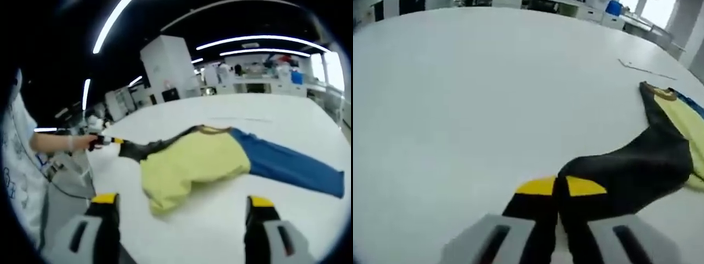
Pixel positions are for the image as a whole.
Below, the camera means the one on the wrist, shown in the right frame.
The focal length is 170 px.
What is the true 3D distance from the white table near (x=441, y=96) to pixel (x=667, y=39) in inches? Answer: 122.3 inches.
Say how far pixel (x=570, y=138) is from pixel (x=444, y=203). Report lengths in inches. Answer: 6.7 inches.
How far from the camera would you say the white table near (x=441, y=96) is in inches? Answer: 9.1 inches.
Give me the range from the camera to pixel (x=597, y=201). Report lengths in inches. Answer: 3.2 inches.
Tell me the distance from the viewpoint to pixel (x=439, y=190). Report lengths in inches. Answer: 5.8 inches.
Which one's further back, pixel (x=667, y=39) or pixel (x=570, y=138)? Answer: Pixel (x=667, y=39).
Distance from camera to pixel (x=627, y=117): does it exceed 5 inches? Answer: Yes.
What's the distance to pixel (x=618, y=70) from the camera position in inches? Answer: 14.4 inches.
